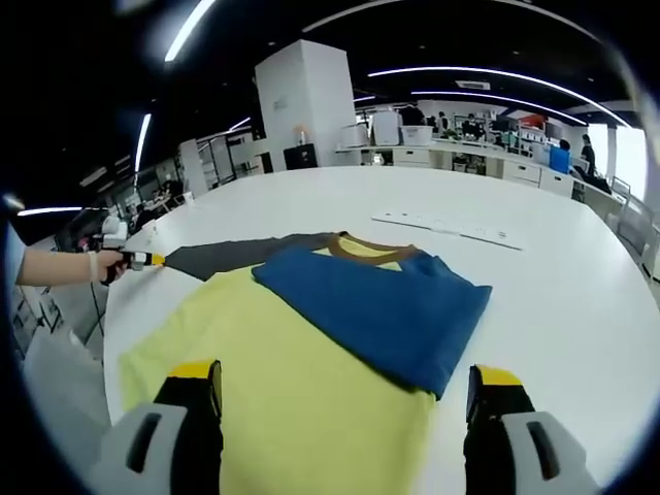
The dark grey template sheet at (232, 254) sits 15.1 inches from the camera.
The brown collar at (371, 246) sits 12.9 inches from the camera.
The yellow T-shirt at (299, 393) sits 6.0 inches from the camera.
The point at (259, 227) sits 18.9 inches from the camera.
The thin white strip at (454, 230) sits 13.5 inches from the camera.
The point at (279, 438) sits 4.6 inches from the camera.
